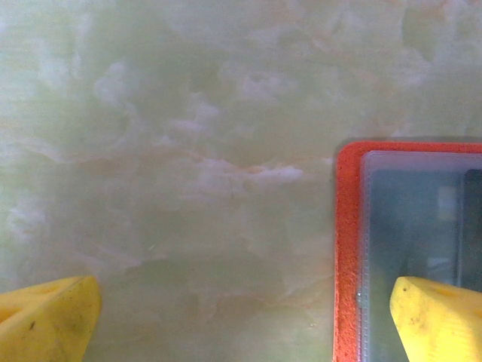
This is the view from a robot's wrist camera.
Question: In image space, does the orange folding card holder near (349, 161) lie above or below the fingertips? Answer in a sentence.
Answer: In the photo, the orange folding card holder near (349, 161) is above the fingertips.

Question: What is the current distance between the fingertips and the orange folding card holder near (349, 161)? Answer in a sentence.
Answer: It's 0.052 m.

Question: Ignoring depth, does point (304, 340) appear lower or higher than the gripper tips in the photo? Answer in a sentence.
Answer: Point (304, 340) is lower in the photo.

